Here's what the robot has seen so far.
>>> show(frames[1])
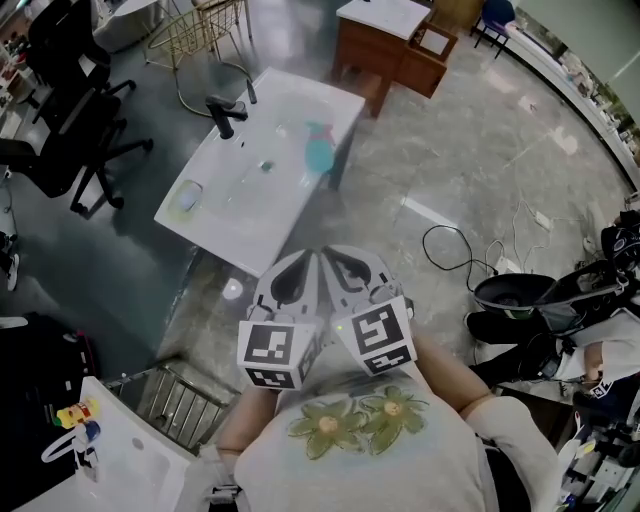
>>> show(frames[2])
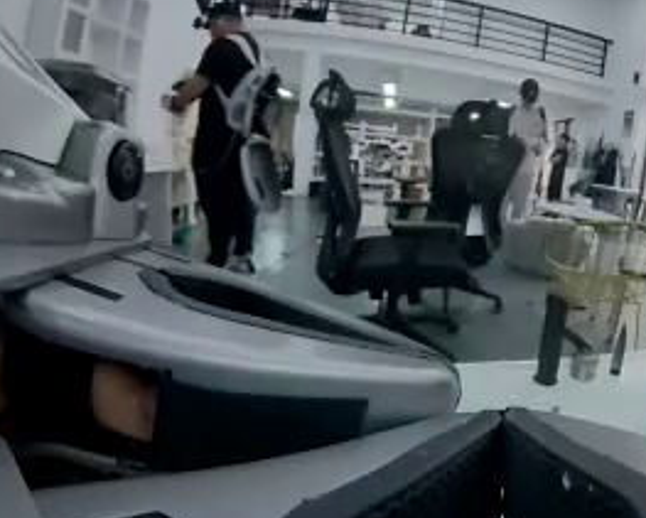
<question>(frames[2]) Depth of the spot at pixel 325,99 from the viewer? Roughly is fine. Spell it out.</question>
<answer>one hundred twenty-five centimetres</answer>
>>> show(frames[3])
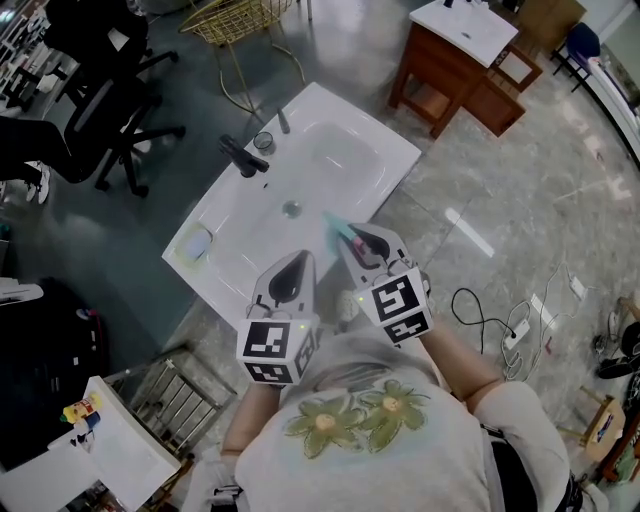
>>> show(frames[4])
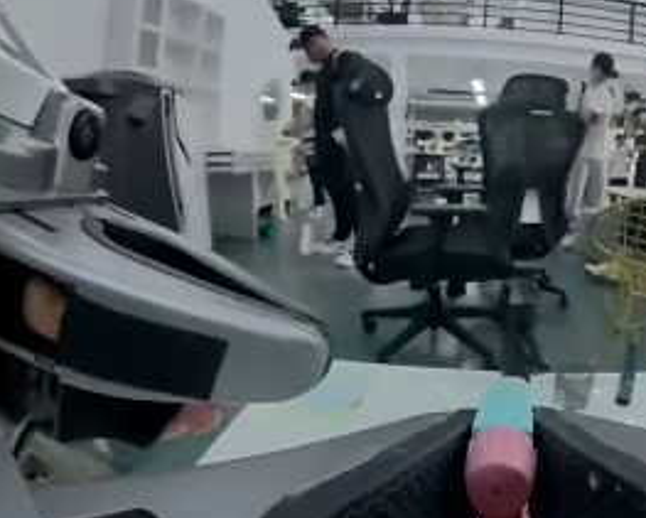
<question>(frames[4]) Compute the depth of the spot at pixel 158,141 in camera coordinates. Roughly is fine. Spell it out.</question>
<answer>one hundred forty-seven centimetres</answer>
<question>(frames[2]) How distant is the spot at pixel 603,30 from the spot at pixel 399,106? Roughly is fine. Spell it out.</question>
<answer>three hundred eighty-eight centimetres</answer>
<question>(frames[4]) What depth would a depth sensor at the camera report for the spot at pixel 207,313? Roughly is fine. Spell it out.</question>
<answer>ten centimetres</answer>
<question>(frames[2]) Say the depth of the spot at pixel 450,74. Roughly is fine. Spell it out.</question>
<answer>five hundred twenty centimetres</answer>
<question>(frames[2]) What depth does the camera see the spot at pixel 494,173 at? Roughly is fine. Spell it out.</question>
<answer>one hundred fifty-eight centimetres</answer>
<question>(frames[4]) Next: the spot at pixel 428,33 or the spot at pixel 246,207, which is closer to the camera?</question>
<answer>the spot at pixel 246,207</answer>
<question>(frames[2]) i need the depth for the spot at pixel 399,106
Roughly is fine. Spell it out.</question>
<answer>five hundred sixty centimetres</answer>
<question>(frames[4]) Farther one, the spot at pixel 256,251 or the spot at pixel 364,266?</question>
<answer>the spot at pixel 256,251</answer>
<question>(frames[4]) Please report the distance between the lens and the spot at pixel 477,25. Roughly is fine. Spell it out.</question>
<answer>four hundred eighty-five centimetres</answer>
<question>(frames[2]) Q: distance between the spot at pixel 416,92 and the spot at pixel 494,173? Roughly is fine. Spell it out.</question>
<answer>four hundred fifty centimetres</answer>
